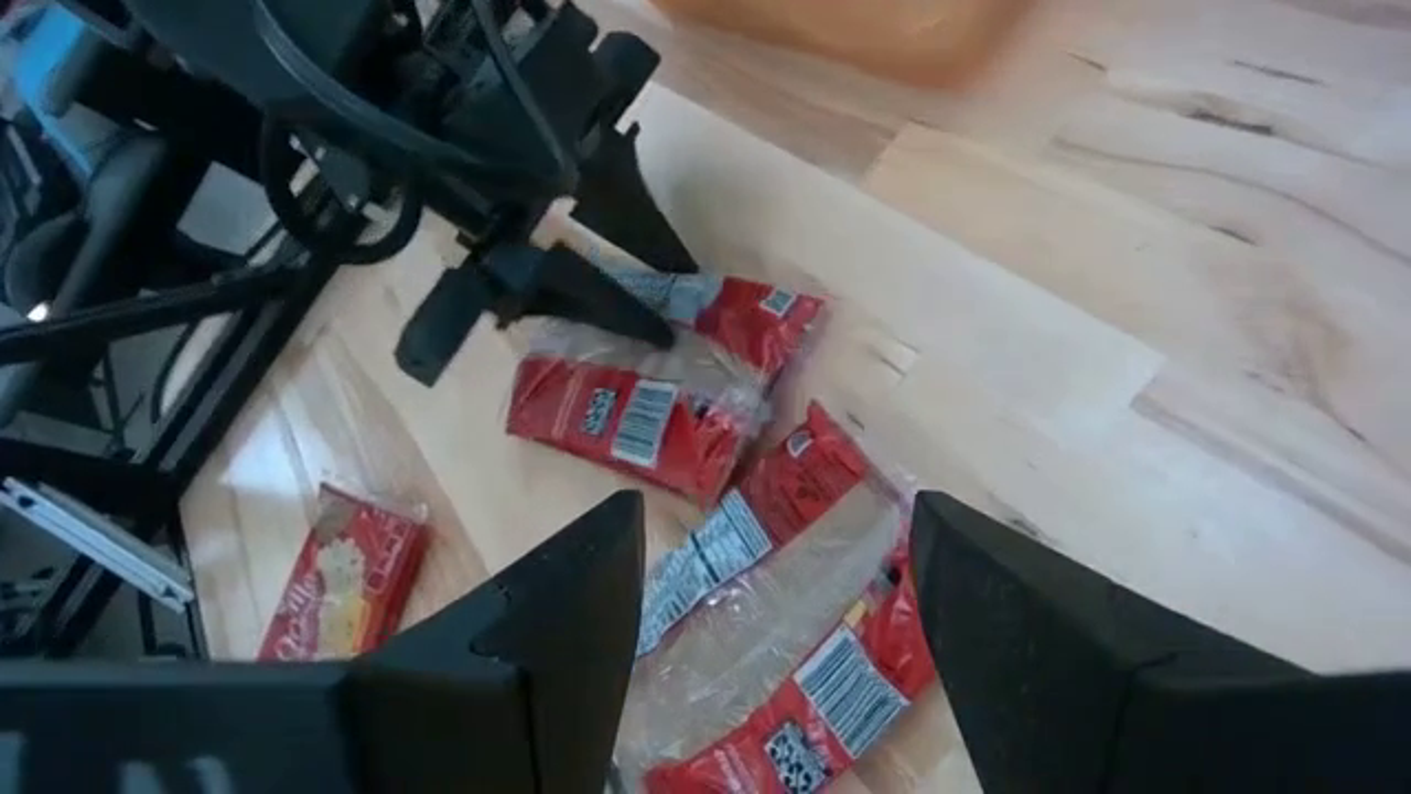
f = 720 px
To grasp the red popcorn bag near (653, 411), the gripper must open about 6.0 cm.
